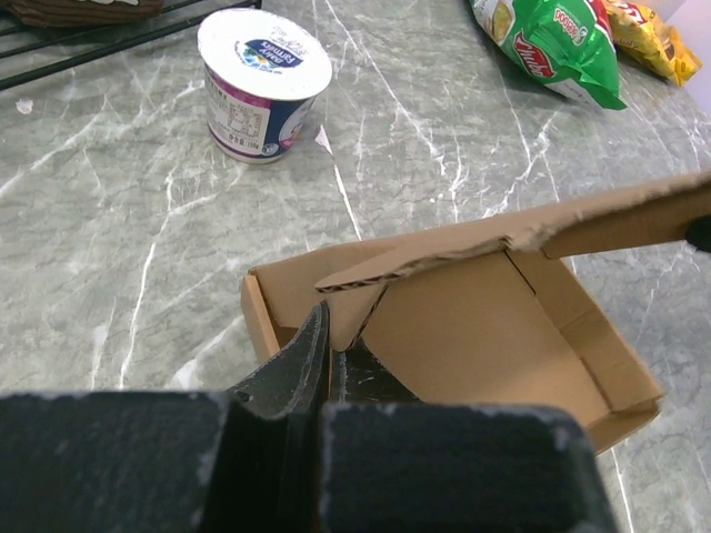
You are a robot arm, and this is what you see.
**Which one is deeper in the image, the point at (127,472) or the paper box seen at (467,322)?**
The paper box seen at (467,322) is more distant.

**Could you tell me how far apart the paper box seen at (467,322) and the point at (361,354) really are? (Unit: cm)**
Looks like 17.8 centimeters.

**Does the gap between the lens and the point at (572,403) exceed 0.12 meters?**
Yes

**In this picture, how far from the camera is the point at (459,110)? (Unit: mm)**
Depth: 389 millimeters.

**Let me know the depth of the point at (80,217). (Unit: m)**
That's 0.222 meters.

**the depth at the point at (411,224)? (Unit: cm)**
The camera is 30.0 centimeters from the point at (411,224).

